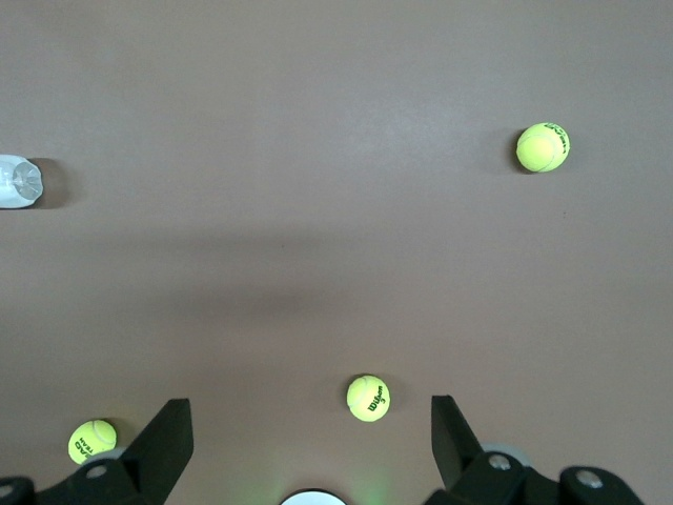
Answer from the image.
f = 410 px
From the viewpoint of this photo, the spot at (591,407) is 0.681 metres away.
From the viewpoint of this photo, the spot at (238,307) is 0.658 metres away.
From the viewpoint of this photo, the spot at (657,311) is 0.644 metres away.
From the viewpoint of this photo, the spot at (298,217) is 0.626 metres away.
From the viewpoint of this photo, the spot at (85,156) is 0.614 metres away.
